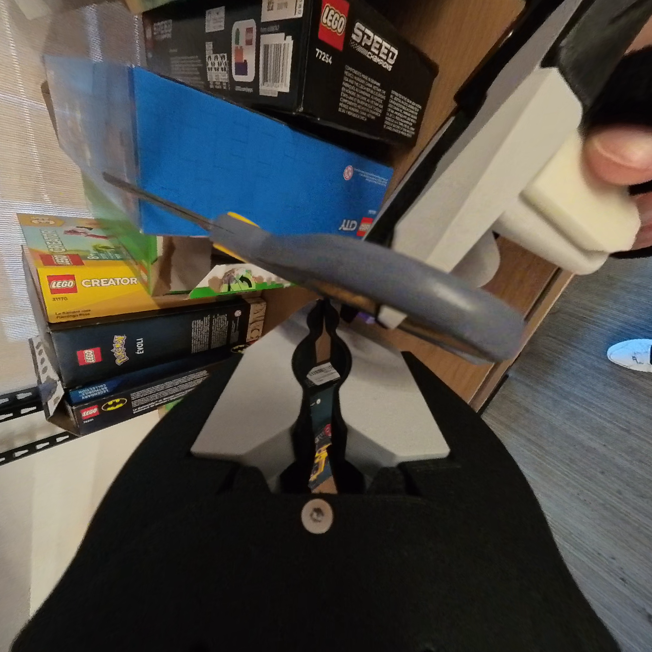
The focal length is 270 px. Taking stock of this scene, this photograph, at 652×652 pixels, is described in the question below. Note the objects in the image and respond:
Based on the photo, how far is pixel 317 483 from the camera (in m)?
0.28

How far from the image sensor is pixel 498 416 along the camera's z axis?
1.35 m

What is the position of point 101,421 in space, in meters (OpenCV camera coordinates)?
(-0.269, 0.115, 0.327)

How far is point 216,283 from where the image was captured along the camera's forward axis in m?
0.23

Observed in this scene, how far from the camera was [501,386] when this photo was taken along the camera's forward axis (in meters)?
1.28

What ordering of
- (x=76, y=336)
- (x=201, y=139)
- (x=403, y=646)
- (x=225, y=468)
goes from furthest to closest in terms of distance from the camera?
(x=76, y=336) → (x=201, y=139) → (x=225, y=468) → (x=403, y=646)

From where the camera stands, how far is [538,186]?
0.07m

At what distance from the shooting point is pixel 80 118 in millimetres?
191

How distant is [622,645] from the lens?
1172 millimetres

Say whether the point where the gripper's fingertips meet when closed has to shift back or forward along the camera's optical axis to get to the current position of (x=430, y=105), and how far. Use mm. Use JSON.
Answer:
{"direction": "forward", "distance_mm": 88}

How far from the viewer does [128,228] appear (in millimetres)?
273

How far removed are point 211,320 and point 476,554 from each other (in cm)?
40.7

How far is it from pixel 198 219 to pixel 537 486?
176.1 centimetres

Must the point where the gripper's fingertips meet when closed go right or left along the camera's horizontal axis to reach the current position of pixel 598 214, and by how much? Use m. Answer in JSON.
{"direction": "right", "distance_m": 0.074}

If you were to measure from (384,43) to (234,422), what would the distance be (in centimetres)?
24.5

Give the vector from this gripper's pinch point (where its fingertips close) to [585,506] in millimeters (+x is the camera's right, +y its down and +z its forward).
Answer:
(1116, 792, 1023)

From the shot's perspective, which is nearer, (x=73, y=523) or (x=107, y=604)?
(x=107, y=604)

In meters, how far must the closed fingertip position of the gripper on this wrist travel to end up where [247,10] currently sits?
0.19

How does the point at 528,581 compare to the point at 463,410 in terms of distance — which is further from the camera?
the point at 463,410

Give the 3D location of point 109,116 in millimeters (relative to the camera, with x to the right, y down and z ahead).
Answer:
(-118, -114, 149)

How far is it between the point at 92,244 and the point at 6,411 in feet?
1.42

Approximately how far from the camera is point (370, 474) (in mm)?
71

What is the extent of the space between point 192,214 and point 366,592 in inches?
5.48

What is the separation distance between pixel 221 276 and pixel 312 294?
0.17 m

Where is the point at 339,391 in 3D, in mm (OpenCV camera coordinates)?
(4, 19, 80)

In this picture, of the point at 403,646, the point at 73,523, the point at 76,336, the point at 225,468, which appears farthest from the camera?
the point at 73,523

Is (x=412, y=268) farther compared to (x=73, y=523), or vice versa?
(x=73, y=523)
